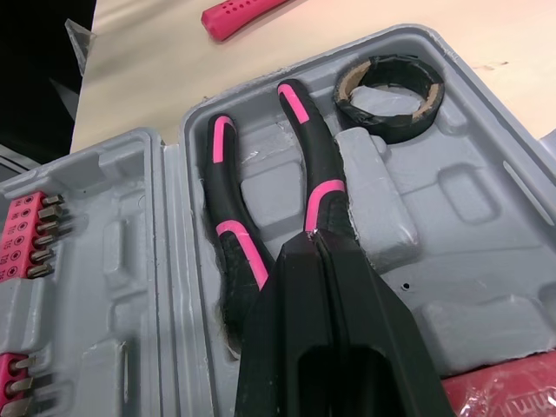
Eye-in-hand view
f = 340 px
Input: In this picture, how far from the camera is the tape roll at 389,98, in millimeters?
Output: 140
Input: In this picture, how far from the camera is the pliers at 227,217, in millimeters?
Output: 127
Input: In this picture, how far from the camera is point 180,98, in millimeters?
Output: 201
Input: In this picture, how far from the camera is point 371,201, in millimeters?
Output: 120
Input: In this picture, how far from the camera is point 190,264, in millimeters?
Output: 124
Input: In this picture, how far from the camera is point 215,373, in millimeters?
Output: 105
